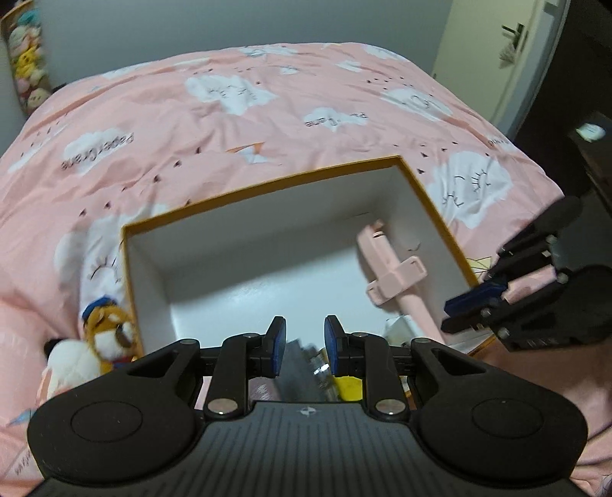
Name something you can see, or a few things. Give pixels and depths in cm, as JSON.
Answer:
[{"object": "pink selfie stick", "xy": [391, 268], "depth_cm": 32.0}, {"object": "yellow cap", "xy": [345, 386], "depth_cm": 21.5}, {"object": "pink cloud-print bedspread", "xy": [229, 114], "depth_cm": 57.0}, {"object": "door", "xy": [497, 56], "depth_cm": 127.1}, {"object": "small plush toy", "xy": [103, 324], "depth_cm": 22.6}]

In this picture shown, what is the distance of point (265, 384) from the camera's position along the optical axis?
0.204 m

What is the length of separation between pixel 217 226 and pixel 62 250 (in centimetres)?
21.5

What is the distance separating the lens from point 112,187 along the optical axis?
36.5 cm

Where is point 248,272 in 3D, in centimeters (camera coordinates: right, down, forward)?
(-6.7, 2.0, 33.3)

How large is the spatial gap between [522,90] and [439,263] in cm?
193.4

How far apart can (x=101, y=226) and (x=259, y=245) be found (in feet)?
0.718

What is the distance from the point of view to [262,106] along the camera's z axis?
24.59 inches

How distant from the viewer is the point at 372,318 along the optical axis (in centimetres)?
31.5

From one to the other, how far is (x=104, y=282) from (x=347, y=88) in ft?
2.615

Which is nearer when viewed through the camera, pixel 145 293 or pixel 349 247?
pixel 145 293

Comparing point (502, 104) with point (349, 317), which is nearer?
point (349, 317)

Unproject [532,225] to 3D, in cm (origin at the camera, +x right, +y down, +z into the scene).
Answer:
(17.8, -2.3, 17.2)

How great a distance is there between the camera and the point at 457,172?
0.441 m

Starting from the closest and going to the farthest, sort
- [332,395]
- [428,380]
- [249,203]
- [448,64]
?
1. [428,380]
2. [332,395]
3. [249,203]
4. [448,64]

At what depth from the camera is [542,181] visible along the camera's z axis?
504mm

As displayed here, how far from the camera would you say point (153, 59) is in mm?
1337

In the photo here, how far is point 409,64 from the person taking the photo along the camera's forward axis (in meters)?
0.975
